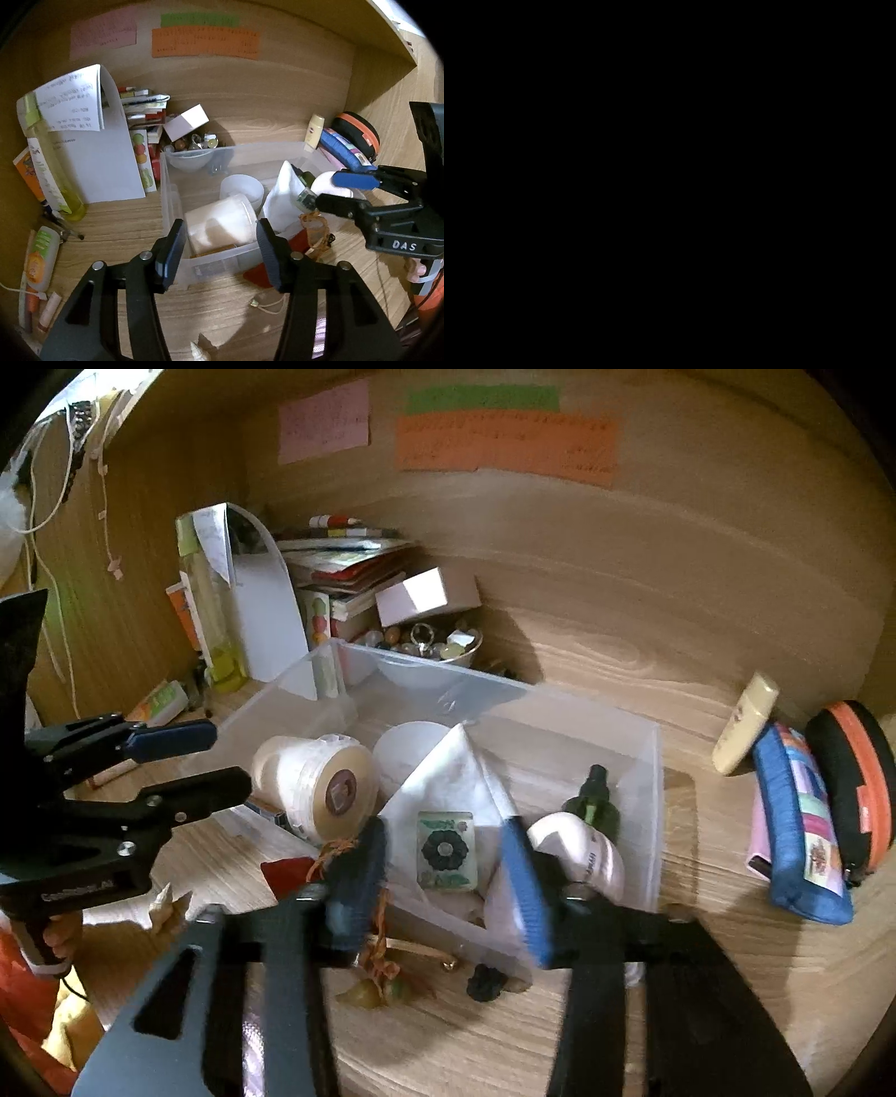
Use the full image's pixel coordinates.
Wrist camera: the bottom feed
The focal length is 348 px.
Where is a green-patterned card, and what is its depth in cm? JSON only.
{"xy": [446, 858], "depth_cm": 14.0}
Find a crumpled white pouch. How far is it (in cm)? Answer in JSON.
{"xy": [449, 784], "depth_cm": 16.2}
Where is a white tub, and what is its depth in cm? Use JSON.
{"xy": [314, 784], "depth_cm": 16.9}
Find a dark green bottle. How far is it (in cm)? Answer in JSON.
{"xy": [595, 801], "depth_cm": 20.4}
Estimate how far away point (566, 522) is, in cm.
23.7
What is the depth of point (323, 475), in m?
0.292
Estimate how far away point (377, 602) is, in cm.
29.3
